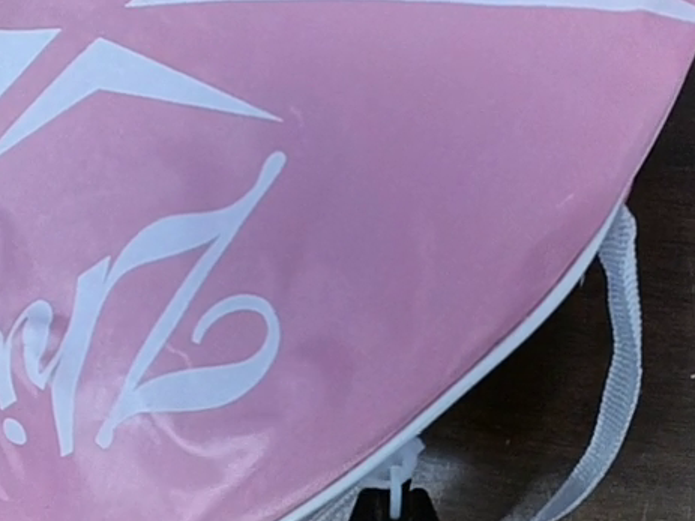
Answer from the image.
- Tell me the distance between the camera and the loose strap at (x=622, y=331). In millimetres, please.
- 103 mm
- How far is the spot at (x=15, y=174) from me, looking through this camera in millimetres?
- 136 mm
- what is the distance from camera to the spot at (x=344, y=301) minus the distance to the spot at (x=392, y=518)
In millimetres, please.
- 26 mm
